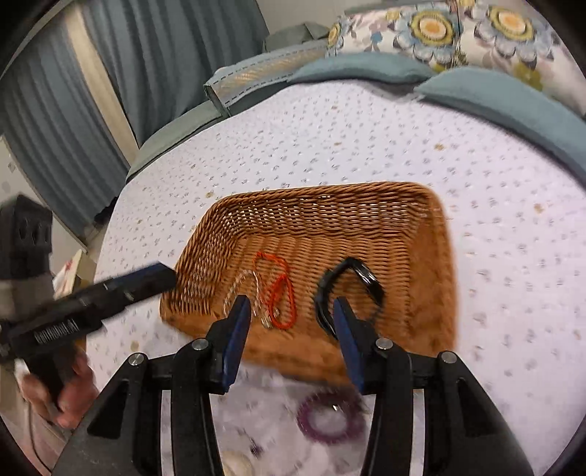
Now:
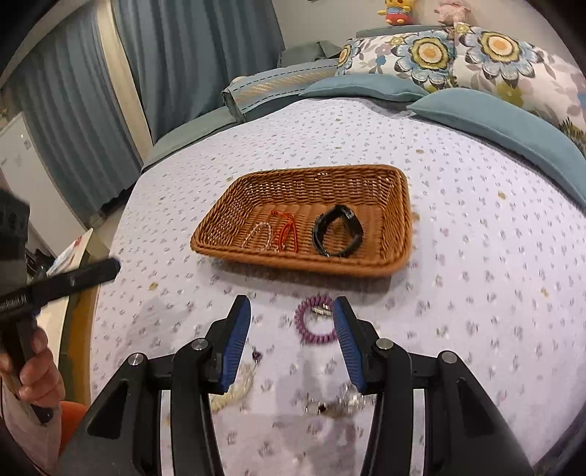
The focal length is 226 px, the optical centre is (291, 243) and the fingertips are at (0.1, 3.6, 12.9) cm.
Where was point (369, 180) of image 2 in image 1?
[389, 205]
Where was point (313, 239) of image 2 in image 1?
[316, 306]
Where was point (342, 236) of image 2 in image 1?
[355, 295]
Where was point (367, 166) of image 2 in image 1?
[386, 186]
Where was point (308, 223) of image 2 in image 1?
[308, 269]
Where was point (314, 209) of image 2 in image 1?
[314, 244]
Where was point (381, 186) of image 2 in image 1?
[407, 214]
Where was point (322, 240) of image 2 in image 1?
[328, 309]
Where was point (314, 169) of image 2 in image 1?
[311, 191]
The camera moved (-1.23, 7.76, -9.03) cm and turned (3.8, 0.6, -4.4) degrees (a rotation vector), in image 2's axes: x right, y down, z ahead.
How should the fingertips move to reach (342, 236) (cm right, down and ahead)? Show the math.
In image 1: (355, 295)
Lens distortion: small
Corrected for the turn = (355, 295) rotated by (-3.8, -0.6, 4.4) degrees = (349, 316)
Disparity in y = 316 - 236 = 80 px
Pixels from centre = 316 - 243 = 73 px
Depth = (focal length * move down - pixels from centre * move ahead) / disparity = (226 * 7.76 - 73 * (-9.03)) / 80 = (1753.76 - (-659.19)) / 80 = 2412.95 / 80 = 30.2 cm
Right of the camera = (x - centre x) * depth / focal length = (342 - 291) * 30.2 / 226 = 6.8 cm
Down from the camera = (y - centre y) * depth / focal length = (236 - 243) * 30.2 / 226 = -0.9 cm
Offset = (right, down, depth) - fingertips = (6.8, -0.9, 30.2) - (0.1, 3.6, 12.9) = (6.7, -4.5, 17.3) cm
If I closed now, would that point be between the fingertips? no
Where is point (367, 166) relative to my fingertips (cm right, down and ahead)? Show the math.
In image 1: (386, 186)
Lens distortion: too large to triangulate
Depth by eye: about 31.2 cm
Right of the camera: about 11.4 cm
Down from the camera: about -11.7 cm
Offset = (right, down, depth) - fingertips = (11.4, -11.7, 31.2) - (0.1, 3.6, 12.9) = (11.3, -15.3, 18.3) cm
If I closed now, would that point be between the fingertips? no
